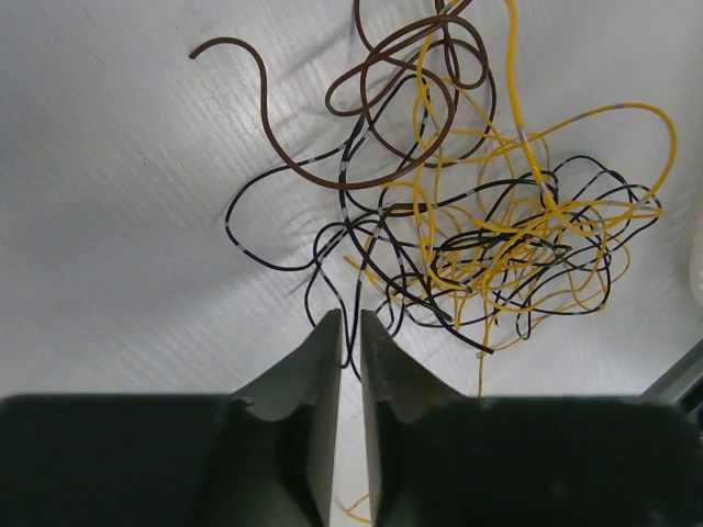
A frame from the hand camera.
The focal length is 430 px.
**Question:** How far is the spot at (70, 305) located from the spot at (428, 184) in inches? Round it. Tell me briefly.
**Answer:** ~6 in

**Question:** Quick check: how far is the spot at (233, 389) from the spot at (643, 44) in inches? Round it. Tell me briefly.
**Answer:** 10 in

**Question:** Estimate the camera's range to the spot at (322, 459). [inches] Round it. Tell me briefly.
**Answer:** About 3 in from the camera.

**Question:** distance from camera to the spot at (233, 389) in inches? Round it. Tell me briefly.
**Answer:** I'd estimate 8 in.

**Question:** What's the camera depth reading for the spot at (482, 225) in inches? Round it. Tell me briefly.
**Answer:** I'd say 8 in.

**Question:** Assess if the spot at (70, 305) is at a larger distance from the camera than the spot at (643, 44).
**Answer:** nope

